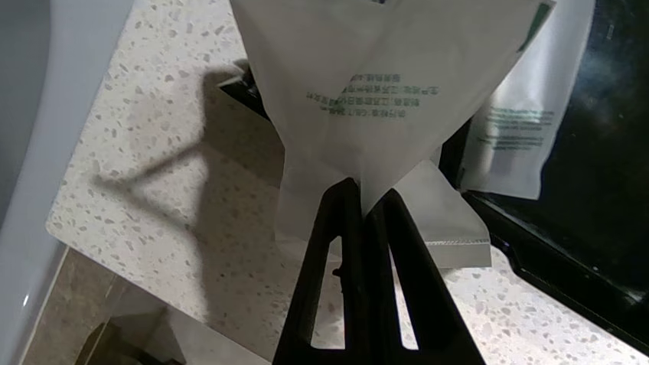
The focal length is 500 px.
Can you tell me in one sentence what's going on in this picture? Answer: A black gripper is holding a white packet with green printing above a speckled counter, with another packet lying on a dark tray-like surface nearby.
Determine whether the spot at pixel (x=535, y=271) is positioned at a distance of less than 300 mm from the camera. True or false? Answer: True.
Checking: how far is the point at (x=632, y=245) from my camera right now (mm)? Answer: 222
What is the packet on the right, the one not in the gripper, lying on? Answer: A shiny black surface
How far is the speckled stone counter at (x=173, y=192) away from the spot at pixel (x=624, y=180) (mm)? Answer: 204
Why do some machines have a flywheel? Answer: A flywheel stores rotational energy and helps keep the machine's speed steady.
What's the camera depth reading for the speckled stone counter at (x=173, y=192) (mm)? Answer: 239
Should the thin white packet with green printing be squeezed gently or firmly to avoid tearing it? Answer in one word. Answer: Gently
